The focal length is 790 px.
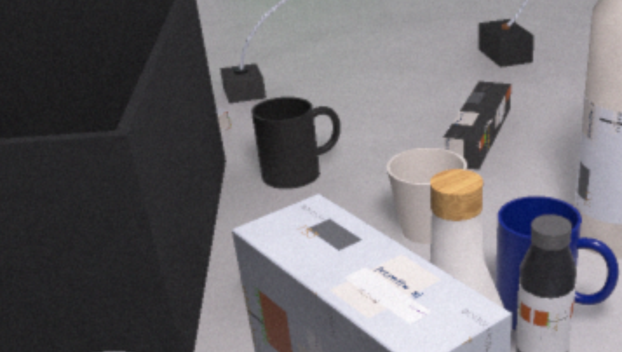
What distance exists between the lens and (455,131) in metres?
0.948

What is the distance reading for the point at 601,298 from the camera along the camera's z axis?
64.5cm

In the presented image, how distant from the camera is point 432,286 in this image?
380 mm

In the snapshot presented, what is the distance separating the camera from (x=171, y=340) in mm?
645

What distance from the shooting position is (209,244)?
83.4 centimetres

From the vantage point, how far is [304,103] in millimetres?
950

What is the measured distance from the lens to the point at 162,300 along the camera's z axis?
62.7 cm

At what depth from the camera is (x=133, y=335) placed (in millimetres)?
642
